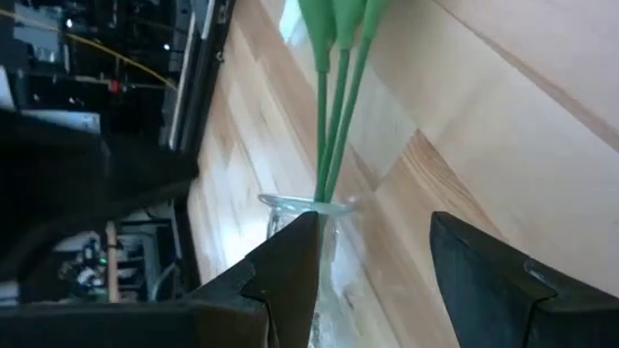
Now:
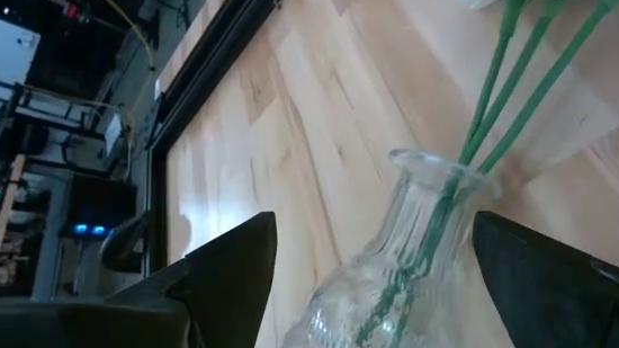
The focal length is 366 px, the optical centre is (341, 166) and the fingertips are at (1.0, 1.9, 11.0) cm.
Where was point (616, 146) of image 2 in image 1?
[416, 149]
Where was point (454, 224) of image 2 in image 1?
[325, 249]
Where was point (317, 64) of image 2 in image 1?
[251, 108]
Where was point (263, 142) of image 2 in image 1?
[234, 184]
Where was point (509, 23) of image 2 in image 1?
[320, 63]
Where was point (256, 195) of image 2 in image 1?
[238, 227]
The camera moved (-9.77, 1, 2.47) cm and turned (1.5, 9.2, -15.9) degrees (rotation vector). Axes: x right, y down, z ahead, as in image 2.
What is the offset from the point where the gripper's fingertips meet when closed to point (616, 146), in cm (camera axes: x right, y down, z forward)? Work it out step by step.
Match in image 1: (416, 149)
Lens distortion: small
Corrected for the turn = (416, 149) rotated by (-1.5, -9.2, 15.9) degrees = (357, 171)
Shift in x = 357 − 616 = -259 px
Pixels from centre = 357 − 341 = 16 px
Depth = (focal length × move right − pixels from centre × move ahead) / shift = (366 × (-9.77) − 16 × 2.47) / (-259) = (-3575.82 − 39.52) / (-259) = -3615.34 / (-259) = 14.0 cm
Right of the camera ≈ 10.7 cm
Down from the camera ≈ -0.8 cm
Offset = (right, down, depth) − fingertips = (10.7, -0.8, 14.0) − (1.0, 1.9, 11.0) = (9.7, -2.7, 3.0) cm
Would closing now pinch that exact spot? no
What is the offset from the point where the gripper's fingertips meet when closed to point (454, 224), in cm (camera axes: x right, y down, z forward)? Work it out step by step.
Match in image 1: (325, 249)
Lens distortion: small
Corrected for the turn = (325, 249) rotated by (-1.5, -9.2, 15.9) degrees = (241, 245)
Shift in x = 241 − 454 = -213 px
Pixels from centre = 241 − 341 = -100 px
Depth = (focal length × move right − pixels from centre × move ahead) / shift = (366 × (-9.77) − (-100) × 2.47) / (-213) = (-3575.82 − (-247)) / (-213) = -3328.82 / (-213) = 15.6 cm
Right of the camera = (x − centre x) × depth / focal length = (454 − 341) × 15.6 / 366 = 4.8 cm
Down from the camera = (y − centre y) × depth / focal length = (224 − 166) × 15.6 / 366 = 2.5 cm
Offset = (right, down, depth) − fingertips = (4.8, 2.5, 15.6) − (1.0, 1.9, 11.0) = (3.8, 0.6, 4.6) cm
Would closing now pinch that exact spot? no
